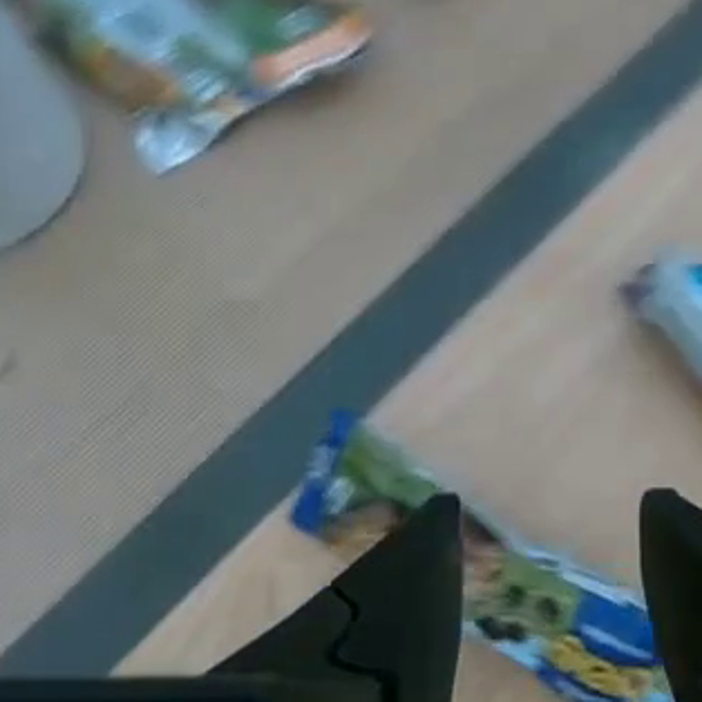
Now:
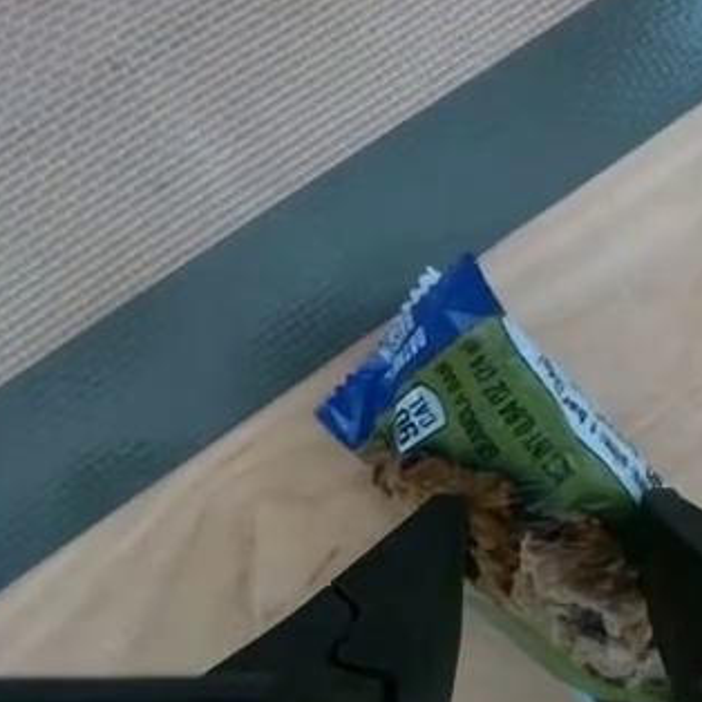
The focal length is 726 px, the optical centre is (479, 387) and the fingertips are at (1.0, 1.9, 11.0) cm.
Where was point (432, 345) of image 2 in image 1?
[337, 453]
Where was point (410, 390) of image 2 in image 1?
[333, 481]
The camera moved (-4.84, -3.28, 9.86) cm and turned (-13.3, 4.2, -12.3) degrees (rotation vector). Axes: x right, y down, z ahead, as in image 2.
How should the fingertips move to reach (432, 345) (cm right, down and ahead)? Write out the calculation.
Match in image 1: (337, 453)
Lens distortion: small
Corrected for the turn = (337, 453) rotated by (13.3, -4.2, 12.3) degrees = (286, 246)
Parallax in x = 286 − 432 = -146 px
Pixels from centre = 286 − 479 = -193 px
Depth = (focal length × move right − pixels from centre × move ahead) / parallax = (726 × (-4.84) − (-193) × 9.86) / (-146) = (-3513.84 − (-1902.98)) / (-146) = -1610.86 / (-146) = 11.0 cm
Right of the camera = (x − centre x) × depth / focal length = (432 − 479) × 11.0 / 726 = -0.7 cm
Down from the camera = (y − centre y) × depth / focal length = (345 − 387) × 11.0 / 726 = -0.6 cm
Offset = (right, down, depth) − fingertips = (-0.7, -0.6, 11.0) − (1.0, 1.9, 11.0) = (-1.7, -2.5, 0.0) cm
Between the fingers? no
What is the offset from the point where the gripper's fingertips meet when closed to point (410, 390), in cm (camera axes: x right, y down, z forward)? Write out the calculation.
Match in image 1: (333, 481)
Lens distortion: small
Corrected for the turn = (333, 481) rotated by (13.3, -4.2, 12.3) degrees = (278, 273)
Parallax in x = 278 − 410 = -132 px
Pixels from centre = 278 − 479 = -201 px
Depth = (focal length × move right − pixels from centre × move ahead) / parallax = (726 × (-4.84) − (-201) × 9.86) / (-132) = (-3513.84 − (-1981.86)) / (-132) = -1531.98 / (-132) = 11.6 cm
Right of the camera = (x − centre x) × depth / focal length = (410 − 479) × 11.6 / 726 = -1.1 cm
Down from the camera = (y − centre y) × depth / focal length = (390 − 387) × 11.6 / 726 = 0.0 cm
Offset = (right, down, depth) − fingertips = (-1.1, 0.0, 11.6) − (1.0, 1.9, 11.0) = (-2.1, -1.9, 0.6) cm
Between the fingers? maybe
